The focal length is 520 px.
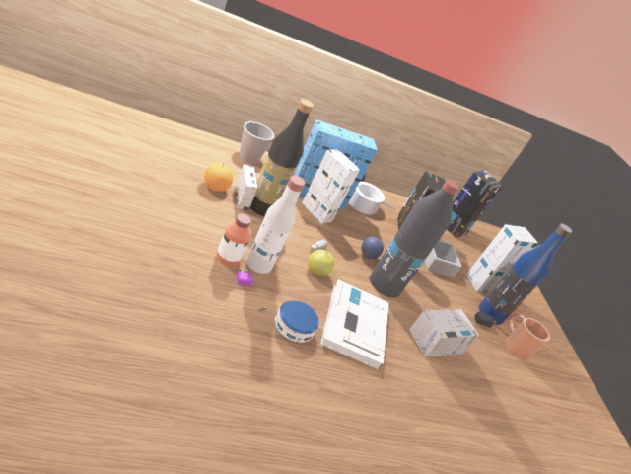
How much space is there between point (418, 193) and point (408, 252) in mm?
339

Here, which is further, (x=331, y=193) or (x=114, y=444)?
(x=331, y=193)

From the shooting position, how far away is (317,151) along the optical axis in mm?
1340

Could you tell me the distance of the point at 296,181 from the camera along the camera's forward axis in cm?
101.4

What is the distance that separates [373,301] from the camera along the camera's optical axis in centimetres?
117.1

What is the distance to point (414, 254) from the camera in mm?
1161

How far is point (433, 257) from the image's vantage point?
1393 millimetres

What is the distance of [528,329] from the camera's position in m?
1.291

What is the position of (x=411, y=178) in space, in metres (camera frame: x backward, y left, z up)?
(-1.884, -0.349, 0.213)

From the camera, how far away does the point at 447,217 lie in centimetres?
111.5

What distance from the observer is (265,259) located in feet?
3.612

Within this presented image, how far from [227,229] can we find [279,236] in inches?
4.26

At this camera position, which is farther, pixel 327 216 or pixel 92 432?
pixel 327 216

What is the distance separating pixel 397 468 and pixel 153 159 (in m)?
0.894

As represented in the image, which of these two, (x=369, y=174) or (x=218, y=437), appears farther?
(x=369, y=174)

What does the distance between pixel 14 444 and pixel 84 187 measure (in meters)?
0.582

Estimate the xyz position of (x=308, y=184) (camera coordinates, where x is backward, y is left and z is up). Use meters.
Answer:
(-1.401, 0.020, 0.143)
